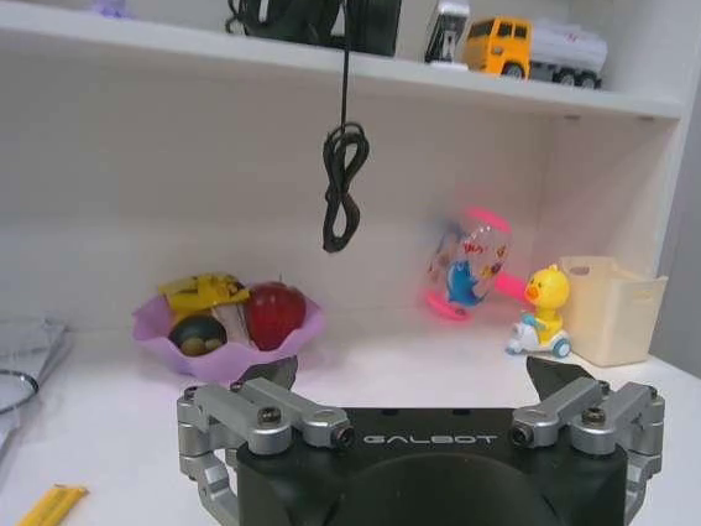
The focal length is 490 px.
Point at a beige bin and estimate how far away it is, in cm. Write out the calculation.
Pixel: (611, 312)
Edge pixels: (563, 311), (658, 311)
Apparent size = 658 − 563 = 95 px
Physical size ≈ 12.2 cm
Distance from the camera = focal length × physical size / apparent size = 490 × 12.2 / 95 = 62.9 cm
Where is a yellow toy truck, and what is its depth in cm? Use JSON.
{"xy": [517, 47], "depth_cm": 61.3}
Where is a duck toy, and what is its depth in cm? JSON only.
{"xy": [539, 332], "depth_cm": 64.5}
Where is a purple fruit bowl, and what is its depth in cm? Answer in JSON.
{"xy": [231, 359], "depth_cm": 49.5}
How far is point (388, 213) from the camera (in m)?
0.75
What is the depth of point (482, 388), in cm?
56.5
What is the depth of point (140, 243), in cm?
62.9
